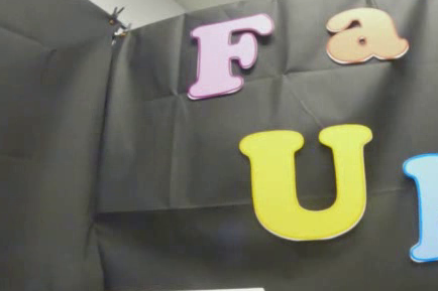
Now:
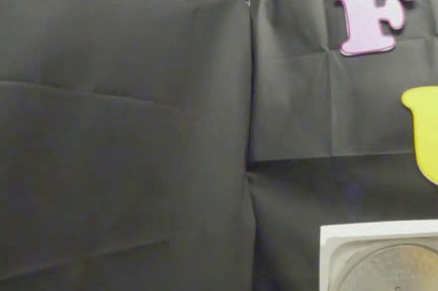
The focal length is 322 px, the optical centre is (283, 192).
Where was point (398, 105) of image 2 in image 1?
[236, 152]
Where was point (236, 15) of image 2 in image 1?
[97, 57]
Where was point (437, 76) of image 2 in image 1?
[280, 118]
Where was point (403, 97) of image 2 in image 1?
[241, 144]
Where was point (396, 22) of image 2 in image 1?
[246, 61]
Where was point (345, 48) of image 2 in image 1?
[192, 92]
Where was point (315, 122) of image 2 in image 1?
[156, 170]
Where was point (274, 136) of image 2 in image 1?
[118, 186]
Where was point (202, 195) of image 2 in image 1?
[45, 248]
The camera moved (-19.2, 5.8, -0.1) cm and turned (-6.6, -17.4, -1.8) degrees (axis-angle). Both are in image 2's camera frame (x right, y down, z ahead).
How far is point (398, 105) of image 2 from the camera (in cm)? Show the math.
In image 1: (236, 152)
Lens distortion: too large to triangulate
Depth ≈ 88.7 cm
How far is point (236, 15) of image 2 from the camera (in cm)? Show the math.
In image 1: (97, 57)
Lens distortion: too large to triangulate
Depth ≈ 107.2 cm
